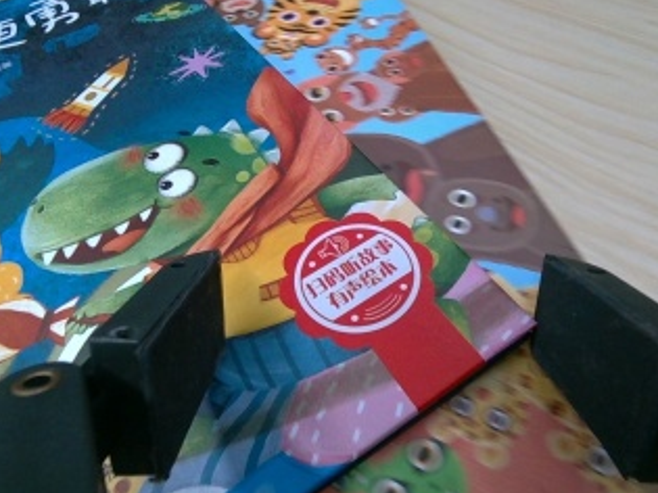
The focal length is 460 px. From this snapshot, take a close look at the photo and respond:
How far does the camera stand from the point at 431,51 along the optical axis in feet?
0.564

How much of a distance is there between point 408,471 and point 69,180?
0.422ft

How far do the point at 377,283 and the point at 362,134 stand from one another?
67 millimetres

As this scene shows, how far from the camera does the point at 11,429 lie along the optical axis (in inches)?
1.97

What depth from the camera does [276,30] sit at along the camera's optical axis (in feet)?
0.629

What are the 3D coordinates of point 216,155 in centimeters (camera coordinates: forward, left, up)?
(14.1, 3.5, 2.8)

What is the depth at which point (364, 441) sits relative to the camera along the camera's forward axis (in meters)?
0.080

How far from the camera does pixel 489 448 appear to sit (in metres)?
0.092

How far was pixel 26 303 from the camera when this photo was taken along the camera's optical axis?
108 mm

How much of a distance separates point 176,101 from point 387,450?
139 mm

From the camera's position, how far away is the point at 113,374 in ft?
0.203

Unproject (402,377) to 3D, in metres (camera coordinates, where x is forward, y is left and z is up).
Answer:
(0.085, -0.014, -0.025)

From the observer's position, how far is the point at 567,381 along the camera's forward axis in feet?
0.290

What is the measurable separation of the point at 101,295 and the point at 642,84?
0.219 m

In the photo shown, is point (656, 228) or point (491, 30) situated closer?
point (656, 228)

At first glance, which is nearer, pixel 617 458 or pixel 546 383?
pixel 617 458

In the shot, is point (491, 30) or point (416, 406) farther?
point (491, 30)

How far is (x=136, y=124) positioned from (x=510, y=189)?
128 millimetres

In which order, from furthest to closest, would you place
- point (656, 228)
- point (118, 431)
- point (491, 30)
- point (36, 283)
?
point (491, 30)
point (656, 228)
point (36, 283)
point (118, 431)

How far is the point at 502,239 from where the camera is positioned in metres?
0.120

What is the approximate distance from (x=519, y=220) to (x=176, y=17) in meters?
0.172

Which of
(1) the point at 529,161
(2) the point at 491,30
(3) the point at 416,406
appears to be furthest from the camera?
(2) the point at 491,30

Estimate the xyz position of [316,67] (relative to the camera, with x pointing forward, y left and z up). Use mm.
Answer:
(173, 5, 68)
